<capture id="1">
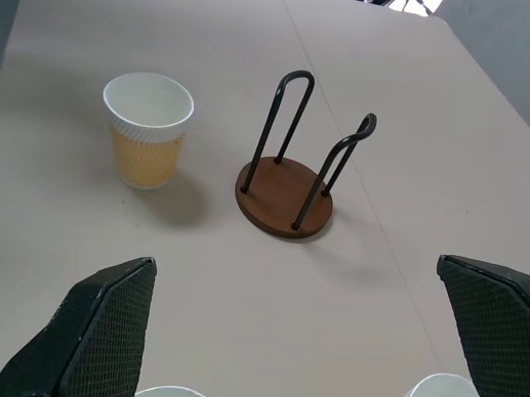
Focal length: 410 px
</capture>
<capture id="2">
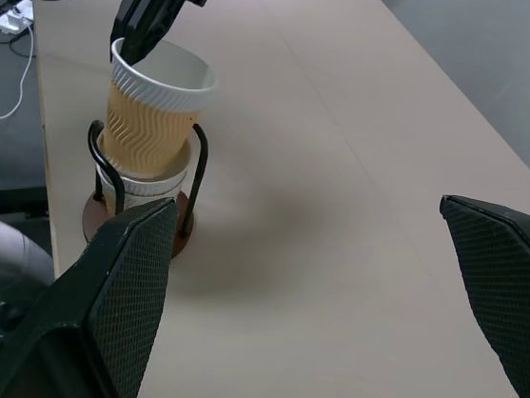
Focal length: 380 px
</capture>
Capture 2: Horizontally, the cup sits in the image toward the left.
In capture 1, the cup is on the left.
